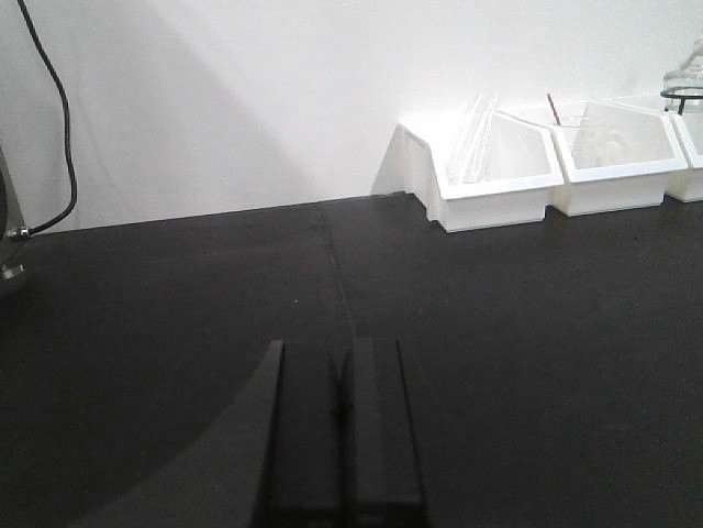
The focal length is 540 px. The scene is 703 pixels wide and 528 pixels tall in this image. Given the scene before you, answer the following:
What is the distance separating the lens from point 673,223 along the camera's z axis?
25.90 inches

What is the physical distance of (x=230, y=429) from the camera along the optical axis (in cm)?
8.4

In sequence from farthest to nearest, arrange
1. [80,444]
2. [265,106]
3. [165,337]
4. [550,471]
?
[265,106]
[165,337]
[80,444]
[550,471]

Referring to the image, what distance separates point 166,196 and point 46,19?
0.284 metres

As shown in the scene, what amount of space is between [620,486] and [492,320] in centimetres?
19.2

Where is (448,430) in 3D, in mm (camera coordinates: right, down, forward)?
(17, 30, 85)

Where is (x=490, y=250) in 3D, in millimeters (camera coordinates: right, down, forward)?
(176, 14, 632)

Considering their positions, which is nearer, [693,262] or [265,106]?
[693,262]

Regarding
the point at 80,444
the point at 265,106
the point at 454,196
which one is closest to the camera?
the point at 80,444

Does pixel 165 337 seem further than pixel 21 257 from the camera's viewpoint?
No

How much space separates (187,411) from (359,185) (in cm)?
53.4

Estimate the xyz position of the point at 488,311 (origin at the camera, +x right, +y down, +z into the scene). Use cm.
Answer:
(13.9, 6.8, 50.6)

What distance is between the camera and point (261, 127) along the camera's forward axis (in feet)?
2.702

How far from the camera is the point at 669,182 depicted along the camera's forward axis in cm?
72.7

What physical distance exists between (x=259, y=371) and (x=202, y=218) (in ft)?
2.513

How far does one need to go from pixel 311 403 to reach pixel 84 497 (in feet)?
1.043

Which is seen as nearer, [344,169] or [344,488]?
[344,488]

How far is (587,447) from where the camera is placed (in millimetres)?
343

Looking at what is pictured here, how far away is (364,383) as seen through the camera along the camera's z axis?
0.309 ft

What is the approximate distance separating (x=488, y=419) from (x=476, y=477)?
32.4 centimetres

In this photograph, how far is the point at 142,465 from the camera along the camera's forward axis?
0.359m

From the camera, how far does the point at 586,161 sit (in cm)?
84.6

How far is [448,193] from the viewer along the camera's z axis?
656 millimetres
